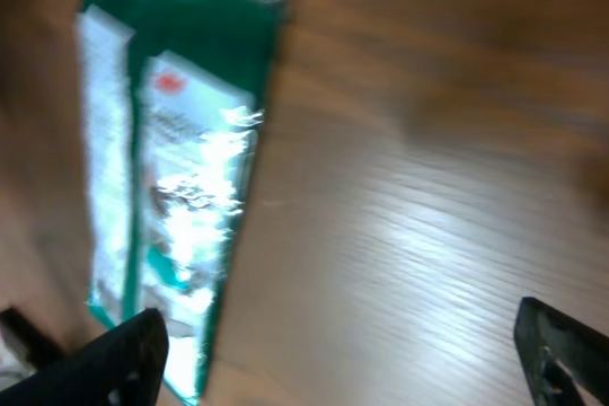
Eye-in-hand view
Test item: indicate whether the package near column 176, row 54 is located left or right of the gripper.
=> left
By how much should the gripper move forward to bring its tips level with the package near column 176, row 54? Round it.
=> 5in
